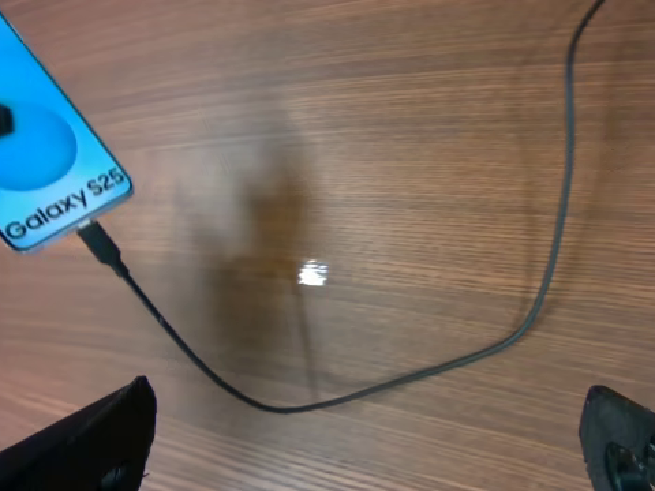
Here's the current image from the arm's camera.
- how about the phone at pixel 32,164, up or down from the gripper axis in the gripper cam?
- up
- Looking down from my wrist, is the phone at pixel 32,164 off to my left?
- yes
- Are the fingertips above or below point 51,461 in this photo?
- above
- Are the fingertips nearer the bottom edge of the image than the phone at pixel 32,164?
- yes
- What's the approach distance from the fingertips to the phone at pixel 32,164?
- about 6.0 inches
